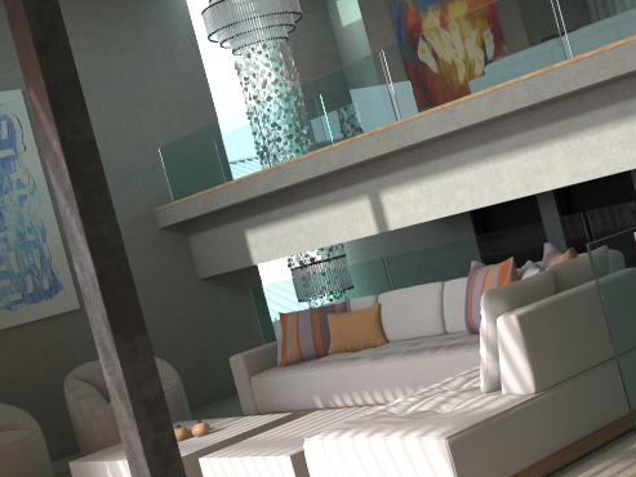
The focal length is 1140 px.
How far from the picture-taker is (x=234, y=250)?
10.8 metres

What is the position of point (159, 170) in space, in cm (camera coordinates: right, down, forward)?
(-154, -66, 1124)

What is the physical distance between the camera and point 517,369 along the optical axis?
16.6ft

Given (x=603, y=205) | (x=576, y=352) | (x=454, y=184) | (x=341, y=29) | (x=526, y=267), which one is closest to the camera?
(x=576, y=352)

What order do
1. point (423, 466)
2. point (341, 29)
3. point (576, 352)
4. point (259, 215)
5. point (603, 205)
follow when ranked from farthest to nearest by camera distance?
point (341, 29) > point (259, 215) > point (603, 205) > point (576, 352) > point (423, 466)

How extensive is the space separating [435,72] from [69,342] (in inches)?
171

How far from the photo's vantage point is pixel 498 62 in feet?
25.3

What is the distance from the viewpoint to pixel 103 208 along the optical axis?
3629 mm

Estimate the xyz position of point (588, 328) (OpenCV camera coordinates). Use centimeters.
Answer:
(127, 42, 528)

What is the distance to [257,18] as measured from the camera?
11.4 meters

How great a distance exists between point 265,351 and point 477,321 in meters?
2.22

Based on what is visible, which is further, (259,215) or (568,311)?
(259,215)

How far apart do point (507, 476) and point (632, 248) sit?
1134 millimetres

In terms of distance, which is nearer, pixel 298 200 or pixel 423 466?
pixel 423 466

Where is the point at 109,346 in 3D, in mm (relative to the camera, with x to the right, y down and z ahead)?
(-648, 336, 3607)

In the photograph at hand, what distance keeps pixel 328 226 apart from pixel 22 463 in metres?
3.06

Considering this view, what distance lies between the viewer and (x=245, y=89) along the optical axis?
11.6 meters

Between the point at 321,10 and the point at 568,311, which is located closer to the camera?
the point at 568,311

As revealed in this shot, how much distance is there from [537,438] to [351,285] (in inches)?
215

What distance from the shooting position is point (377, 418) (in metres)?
5.36

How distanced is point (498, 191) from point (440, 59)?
1031mm

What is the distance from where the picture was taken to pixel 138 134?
11.2 meters

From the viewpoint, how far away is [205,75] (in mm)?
11757
